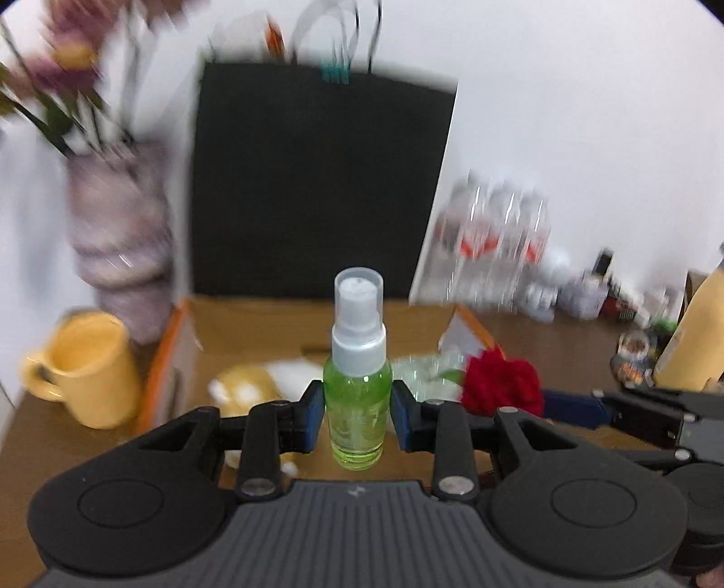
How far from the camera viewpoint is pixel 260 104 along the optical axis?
0.26 metres

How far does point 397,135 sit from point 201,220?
0.21 m

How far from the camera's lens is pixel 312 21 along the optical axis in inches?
11.61

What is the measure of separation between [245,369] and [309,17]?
40.2cm

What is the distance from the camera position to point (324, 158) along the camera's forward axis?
296mm

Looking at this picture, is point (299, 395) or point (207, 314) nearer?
point (299, 395)

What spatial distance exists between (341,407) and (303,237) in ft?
0.78

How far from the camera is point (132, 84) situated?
0.28 metres

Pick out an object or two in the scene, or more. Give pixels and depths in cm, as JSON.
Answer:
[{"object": "green spray bottle", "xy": [358, 398], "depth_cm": 12.8}, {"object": "open cardboard box", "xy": [254, 326], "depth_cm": 35.7}, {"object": "rose", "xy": [500, 385], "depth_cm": 16.1}, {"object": "yellow mug", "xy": [91, 367], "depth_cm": 21.9}]

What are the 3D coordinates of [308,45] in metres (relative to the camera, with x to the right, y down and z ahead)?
(-0.060, -0.310, 0.312)

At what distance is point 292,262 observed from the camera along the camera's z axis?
347mm

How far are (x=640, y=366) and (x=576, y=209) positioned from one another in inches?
12.91

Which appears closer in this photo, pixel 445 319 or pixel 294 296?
pixel 294 296

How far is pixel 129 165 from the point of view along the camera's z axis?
246 millimetres

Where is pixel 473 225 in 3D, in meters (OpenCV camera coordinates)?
(0.161, -0.114, 0.452)

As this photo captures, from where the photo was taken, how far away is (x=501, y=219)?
485 mm

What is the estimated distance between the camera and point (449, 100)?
28.3 centimetres

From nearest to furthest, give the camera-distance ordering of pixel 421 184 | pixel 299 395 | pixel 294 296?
pixel 299 395, pixel 421 184, pixel 294 296
